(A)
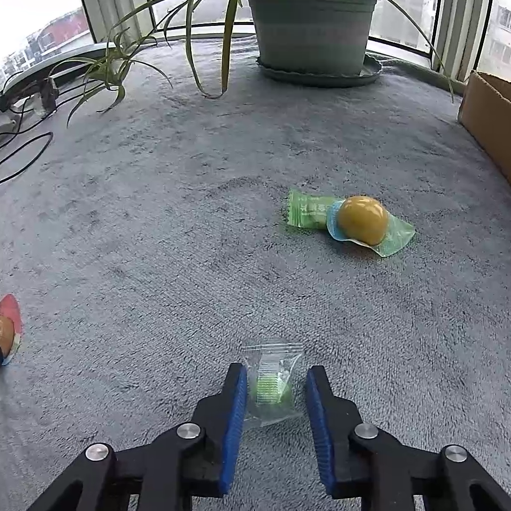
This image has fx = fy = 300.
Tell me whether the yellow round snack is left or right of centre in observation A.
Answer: right
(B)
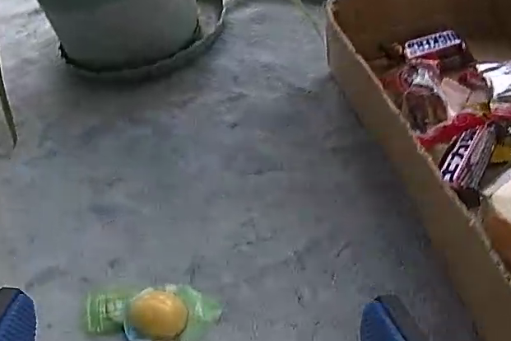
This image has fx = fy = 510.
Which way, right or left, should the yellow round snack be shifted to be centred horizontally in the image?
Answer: right
